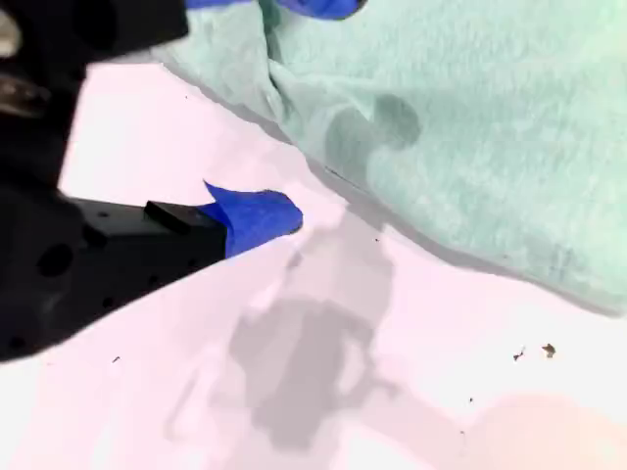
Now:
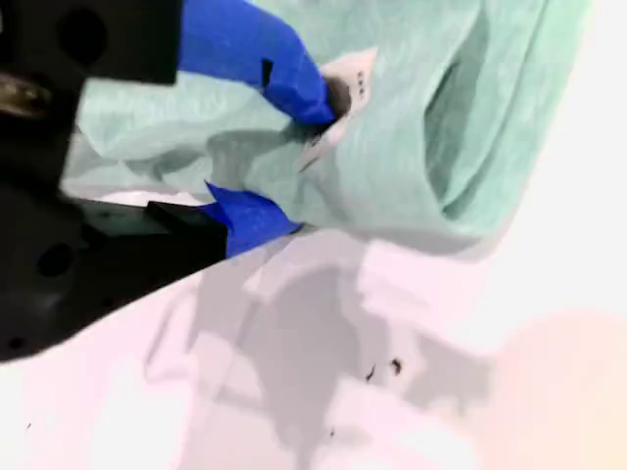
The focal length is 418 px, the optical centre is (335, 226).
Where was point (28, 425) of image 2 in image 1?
[106, 372]
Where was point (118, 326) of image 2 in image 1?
[230, 294]
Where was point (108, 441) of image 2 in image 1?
[199, 400]
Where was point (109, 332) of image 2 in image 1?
[219, 298]
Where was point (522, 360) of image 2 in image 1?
out of view
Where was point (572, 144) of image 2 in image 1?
out of view
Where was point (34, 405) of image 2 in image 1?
[117, 354]
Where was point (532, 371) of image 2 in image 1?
out of view
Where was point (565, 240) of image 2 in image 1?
out of view
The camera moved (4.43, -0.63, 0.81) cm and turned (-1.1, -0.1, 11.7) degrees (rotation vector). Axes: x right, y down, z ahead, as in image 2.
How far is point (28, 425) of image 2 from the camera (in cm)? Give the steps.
Match in image 1: (106, 372)
Lens distortion: too large to triangulate
Depth ≈ 18.0 cm
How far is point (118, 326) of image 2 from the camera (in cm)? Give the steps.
Match in image 1: (230, 294)
Lens distortion: too large to triangulate
Depth ≈ 15.3 cm
